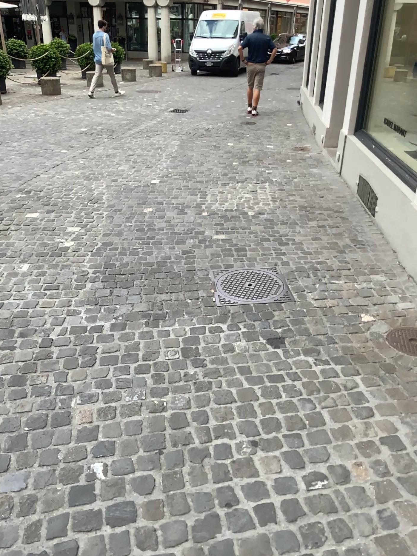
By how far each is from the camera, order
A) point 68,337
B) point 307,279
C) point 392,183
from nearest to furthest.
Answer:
point 68,337 < point 307,279 < point 392,183

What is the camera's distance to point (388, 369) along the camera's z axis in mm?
2457

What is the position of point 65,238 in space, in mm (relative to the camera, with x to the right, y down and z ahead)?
(-1197, -327, 3981)

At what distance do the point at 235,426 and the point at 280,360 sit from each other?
1.84 ft

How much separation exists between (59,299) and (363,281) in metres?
2.07

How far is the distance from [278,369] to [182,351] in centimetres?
53

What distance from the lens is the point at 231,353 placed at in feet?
8.46

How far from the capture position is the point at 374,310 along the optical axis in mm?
2971

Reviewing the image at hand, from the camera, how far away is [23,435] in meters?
2.03

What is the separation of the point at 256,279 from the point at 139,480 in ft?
5.92

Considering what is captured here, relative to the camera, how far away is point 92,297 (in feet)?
10.3

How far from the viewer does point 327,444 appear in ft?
6.54

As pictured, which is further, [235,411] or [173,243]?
[173,243]

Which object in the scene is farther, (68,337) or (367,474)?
(68,337)

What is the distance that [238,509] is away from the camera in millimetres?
1722

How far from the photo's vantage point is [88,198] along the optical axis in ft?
16.1

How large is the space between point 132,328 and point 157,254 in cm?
104

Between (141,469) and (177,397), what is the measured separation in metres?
0.44

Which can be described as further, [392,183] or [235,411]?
[392,183]

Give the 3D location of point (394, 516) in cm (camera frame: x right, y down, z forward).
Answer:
(66, 85, 170)

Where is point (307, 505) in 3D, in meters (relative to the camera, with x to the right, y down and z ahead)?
(0.36, 0.82, 1.73)

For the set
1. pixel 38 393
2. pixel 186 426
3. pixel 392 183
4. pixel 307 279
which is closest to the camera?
pixel 186 426

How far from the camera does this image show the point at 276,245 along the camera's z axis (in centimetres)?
386
